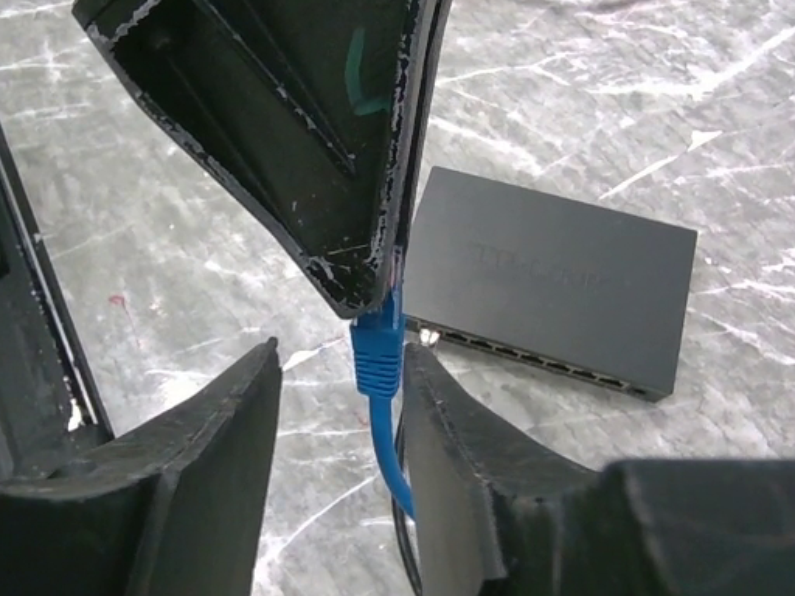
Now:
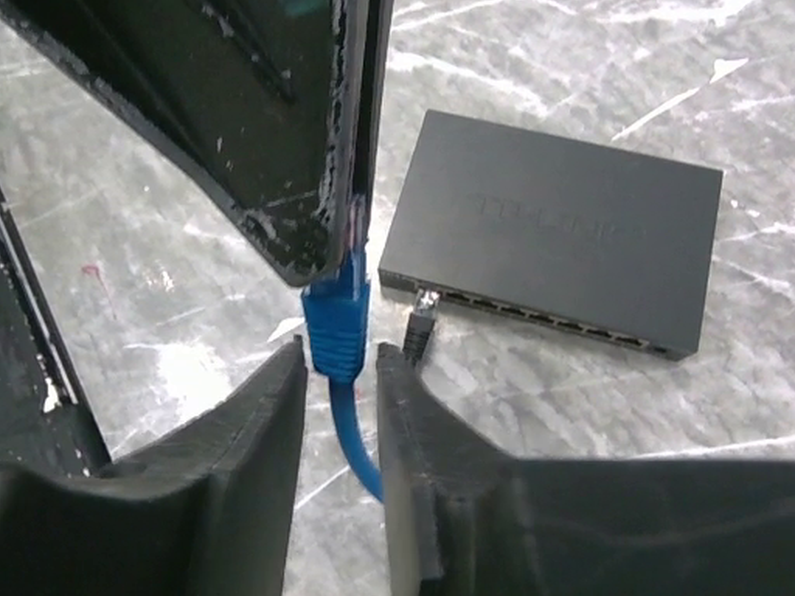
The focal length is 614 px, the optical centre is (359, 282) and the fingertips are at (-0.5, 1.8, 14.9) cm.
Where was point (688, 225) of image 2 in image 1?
[666, 279]
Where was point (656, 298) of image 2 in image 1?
[636, 344]
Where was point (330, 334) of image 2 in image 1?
[373, 359]
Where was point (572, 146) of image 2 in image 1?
[563, 204]
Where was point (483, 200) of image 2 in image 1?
[482, 250]
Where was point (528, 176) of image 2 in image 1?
[523, 229]
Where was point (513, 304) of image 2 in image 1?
[506, 345]
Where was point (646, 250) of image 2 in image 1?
[628, 300]
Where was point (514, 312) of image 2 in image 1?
[507, 353]
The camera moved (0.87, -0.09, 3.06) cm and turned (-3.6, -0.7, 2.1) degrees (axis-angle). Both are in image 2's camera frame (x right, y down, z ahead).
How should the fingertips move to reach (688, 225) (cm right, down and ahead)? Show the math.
Same point in image 1: (666, 279)
Lens distortion: small, but there's too little parallax to triangulate reliably
Depth: about 30.7 cm
Right of the camera: about 16.6 cm
Down from the camera: about -2.9 cm
From the fingertips = (right, down, depth) - fingertips = (16.6, -2.9, 30.7) - (-0.5, 1.8, 14.9) = (17.1, -4.7, 15.8) cm
Between the fingers? no
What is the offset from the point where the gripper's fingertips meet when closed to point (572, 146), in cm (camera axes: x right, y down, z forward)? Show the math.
Same point in image 1: (563, 204)
Lens distortion: small
Without the rotation = (563, 204) rotated by (3.6, 0.7, -2.1) degrees = (570, 156)
Parallax in y = 156 - 146 = 10 px
Pixels from centre = 156 - 282 = -126 px
Depth = (focal length * move down - pixels from centre * move ahead) / parallax = (614 * (-0.09) - (-126) * 3.06) / 10 = (-55.26 - (-385.56)) / 10 = 330.3 / 10 = 33.0 cm
Right of the camera = (x - centre x) * depth / focal length = (572 - 359) * 33.0 / 614 = 11.4 cm
Down from the camera = (y - centre y) * depth / focal length = (146 - 282) * 33.0 / 614 = -7.3 cm
From the fingertips = (right, down, depth) - fingertips = (11.4, -7.3, 33.0) - (-0.5, 1.8, 14.9) = (11.9, -9.1, 18.1) cm
Between the fingers? no
